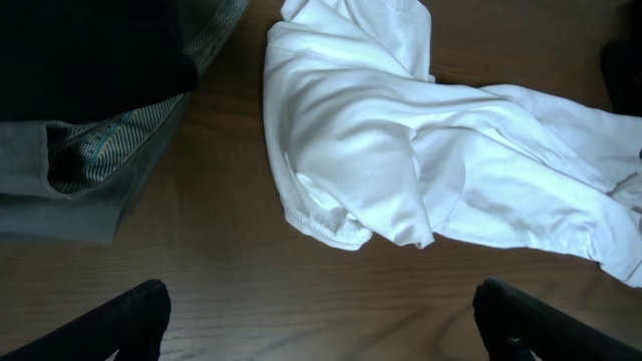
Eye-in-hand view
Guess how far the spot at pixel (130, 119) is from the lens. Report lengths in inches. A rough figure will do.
About 9 in
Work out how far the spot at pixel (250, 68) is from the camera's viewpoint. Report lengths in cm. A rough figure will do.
About 31 cm
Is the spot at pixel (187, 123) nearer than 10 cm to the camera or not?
No
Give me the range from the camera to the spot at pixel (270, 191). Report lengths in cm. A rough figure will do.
About 30 cm
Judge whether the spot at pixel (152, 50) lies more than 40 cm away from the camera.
No
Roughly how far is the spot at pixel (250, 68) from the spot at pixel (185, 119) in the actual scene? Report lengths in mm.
About 78 mm
